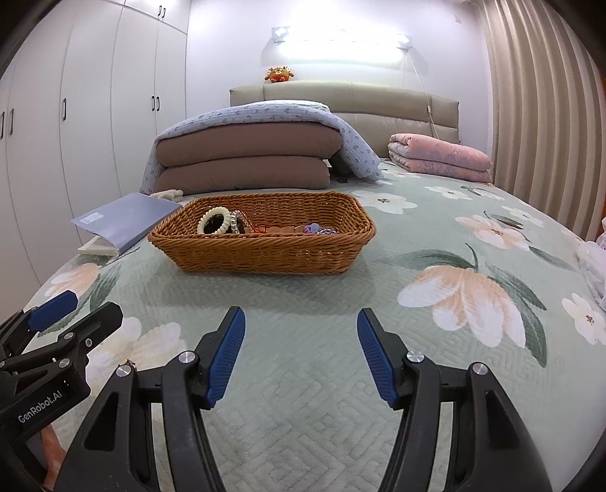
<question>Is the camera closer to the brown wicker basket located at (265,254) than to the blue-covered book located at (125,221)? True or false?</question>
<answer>true</answer>
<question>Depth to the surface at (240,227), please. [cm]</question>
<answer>32.1</answer>
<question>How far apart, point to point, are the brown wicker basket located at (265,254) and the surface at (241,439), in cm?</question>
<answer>19.5</answer>
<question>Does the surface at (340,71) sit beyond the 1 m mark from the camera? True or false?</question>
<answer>true</answer>
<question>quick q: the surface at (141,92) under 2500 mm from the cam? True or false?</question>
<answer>true</answer>
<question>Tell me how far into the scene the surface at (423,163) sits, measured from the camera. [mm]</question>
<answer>1111</answer>
